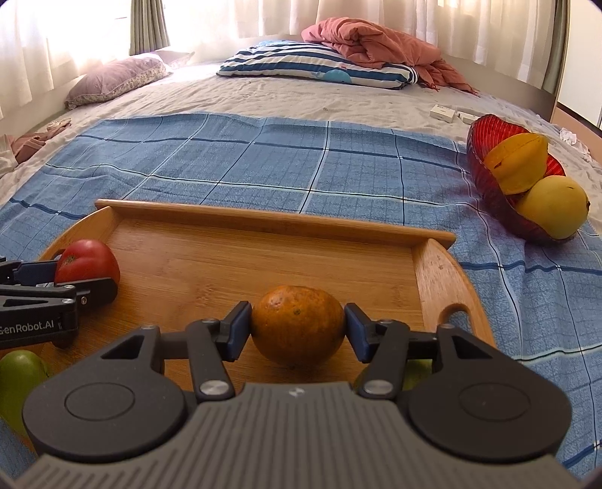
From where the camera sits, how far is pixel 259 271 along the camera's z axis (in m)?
0.220

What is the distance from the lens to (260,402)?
0.170 feet

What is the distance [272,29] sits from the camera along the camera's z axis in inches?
45.48

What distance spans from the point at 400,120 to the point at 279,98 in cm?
30.1

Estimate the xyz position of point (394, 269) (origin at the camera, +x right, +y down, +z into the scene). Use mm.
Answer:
(80, 25, 224)

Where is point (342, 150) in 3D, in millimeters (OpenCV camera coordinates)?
(66, -130, 391)

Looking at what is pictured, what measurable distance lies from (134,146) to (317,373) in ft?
1.498

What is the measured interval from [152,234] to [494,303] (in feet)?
1.068

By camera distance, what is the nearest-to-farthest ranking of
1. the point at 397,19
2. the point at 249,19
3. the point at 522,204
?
the point at 522,204
the point at 397,19
the point at 249,19

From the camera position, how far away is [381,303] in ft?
0.658

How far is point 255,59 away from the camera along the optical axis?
85.5 centimetres

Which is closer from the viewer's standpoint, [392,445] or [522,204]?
[392,445]

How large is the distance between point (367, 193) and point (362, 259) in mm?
112

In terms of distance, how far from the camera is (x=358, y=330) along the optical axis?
10.6cm

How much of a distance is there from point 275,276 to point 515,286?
8.71 inches

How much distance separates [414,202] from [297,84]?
2.100 feet

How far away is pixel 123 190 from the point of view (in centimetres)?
30.9

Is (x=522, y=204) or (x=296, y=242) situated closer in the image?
(x=296, y=242)

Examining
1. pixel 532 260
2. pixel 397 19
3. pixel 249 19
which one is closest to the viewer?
pixel 532 260

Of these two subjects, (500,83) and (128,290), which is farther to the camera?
(500,83)

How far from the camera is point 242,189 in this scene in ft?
1.040

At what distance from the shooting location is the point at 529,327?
0.576ft

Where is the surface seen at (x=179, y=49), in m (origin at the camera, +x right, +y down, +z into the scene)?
(-0.683, -1.104, 1.249)
